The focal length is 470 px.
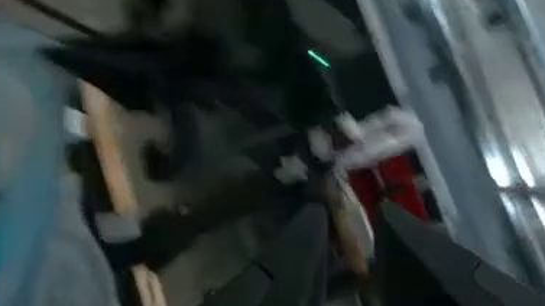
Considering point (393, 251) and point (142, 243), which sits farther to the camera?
point (142, 243)

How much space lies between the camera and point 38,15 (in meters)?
2.408

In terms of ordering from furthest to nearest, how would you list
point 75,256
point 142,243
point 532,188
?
point 532,188
point 142,243
point 75,256

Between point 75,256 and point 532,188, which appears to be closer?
point 75,256

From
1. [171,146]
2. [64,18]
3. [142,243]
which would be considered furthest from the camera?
[64,18]

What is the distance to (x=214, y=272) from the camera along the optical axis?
307.2 centimetres

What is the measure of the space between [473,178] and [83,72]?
456.4 cm

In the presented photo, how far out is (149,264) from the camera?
82.8cm

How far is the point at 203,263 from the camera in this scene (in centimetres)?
297.5

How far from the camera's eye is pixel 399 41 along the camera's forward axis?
15.121ft

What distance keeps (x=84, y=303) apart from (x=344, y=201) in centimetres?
195.7

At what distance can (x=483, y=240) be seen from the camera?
435.8 cm

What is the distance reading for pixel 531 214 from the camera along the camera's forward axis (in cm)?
403.8

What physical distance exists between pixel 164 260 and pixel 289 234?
772 millimetres

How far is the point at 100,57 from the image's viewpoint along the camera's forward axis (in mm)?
357

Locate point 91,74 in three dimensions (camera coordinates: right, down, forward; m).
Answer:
(-0.133, -0.058, 0.356)

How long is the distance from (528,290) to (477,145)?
15.658 feet

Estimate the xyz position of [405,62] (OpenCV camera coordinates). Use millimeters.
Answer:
(1338, -906, 4586)

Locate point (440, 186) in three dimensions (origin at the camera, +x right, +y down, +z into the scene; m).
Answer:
(1.634, 0.332, 4.442)

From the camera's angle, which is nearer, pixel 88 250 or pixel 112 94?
pixel 112 94

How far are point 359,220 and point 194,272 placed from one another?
3.438 feet

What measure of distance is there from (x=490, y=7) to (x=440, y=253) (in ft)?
14.876

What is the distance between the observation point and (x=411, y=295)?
3.12 inches
